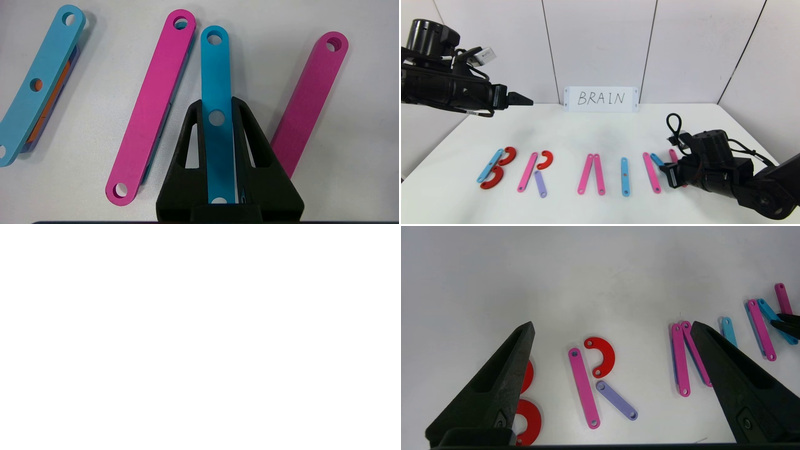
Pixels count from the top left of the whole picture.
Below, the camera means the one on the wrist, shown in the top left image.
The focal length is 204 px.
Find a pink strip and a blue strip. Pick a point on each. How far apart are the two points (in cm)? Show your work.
Pink strip: at (152, 106), depth ≈ 12.8 cm
Blue strip: at (215, 71), depth ≈ 12.8 cm
Offset in the image plane ≈ 4.5 cm
Depth offset = 12.8 - 12.8 = 0.0 cm
Distance = √(offset in the image plane² + depth offset²) = √(4.5² + 0.0²) = 4.5 cm
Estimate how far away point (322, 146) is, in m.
0.13
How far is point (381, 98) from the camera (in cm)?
12.8
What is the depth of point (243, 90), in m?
0.14
